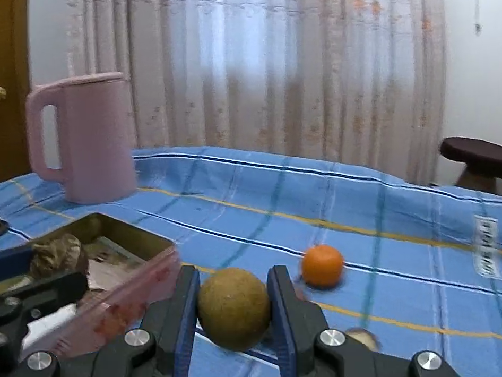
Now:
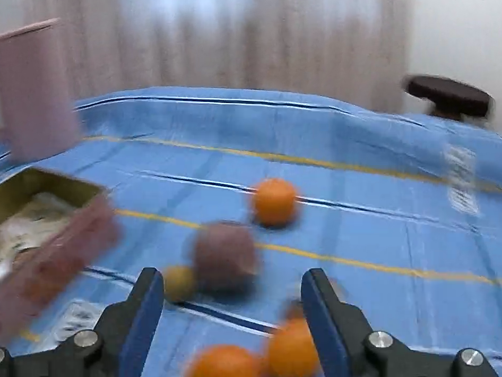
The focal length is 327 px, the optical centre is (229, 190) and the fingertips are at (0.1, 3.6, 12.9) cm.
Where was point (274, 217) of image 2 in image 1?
[320, 279]
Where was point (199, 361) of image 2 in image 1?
out of view
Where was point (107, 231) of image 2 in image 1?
[171, 280]
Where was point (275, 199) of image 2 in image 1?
[321, 263]
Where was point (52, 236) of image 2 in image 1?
[123, 280]
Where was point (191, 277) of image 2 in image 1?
[243, 322]
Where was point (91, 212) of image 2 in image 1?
[160, 263]
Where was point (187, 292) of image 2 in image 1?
[242, 336]
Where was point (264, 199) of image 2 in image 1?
[312, 262]
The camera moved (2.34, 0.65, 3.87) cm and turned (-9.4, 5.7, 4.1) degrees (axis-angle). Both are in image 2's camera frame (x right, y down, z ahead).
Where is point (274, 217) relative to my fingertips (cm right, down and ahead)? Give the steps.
In image 1: (320, 279)
Lens distortion: too large to triangulate
Depth ≈ 28.4 cm
Right of the camera = (x − centre x) × depth / focal length = (274 − 229) × 28.4 / 327 = 3.9 cm
Down from the camera = (y − centre y) × depth / focal length = (217 − 190) × 28.4 / 327 = 2.3 cm
Offset = (right, down, depth) − fingertips = (3.9, 2.3, 28.4) − (0.1, 3.6, 12.9) = (3.8, -1.3, 15.5) cm
Is that point where the fingertips would close? no
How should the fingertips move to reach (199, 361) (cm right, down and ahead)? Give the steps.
In image 1: out of view, so can't triangulate
Depth ≈ 15.3 cm
Right of the camera ≈ -1.6 cm
Down from the camera ≈ 8.9 cm
Offset = (right, down, depth) − fingertips = (-1.6, 8.9, 15.3) − (0.1, 3.6, 12.9) = (-1.7, 5.3, 2.4) cm
Is that point where the fingertips would close? no
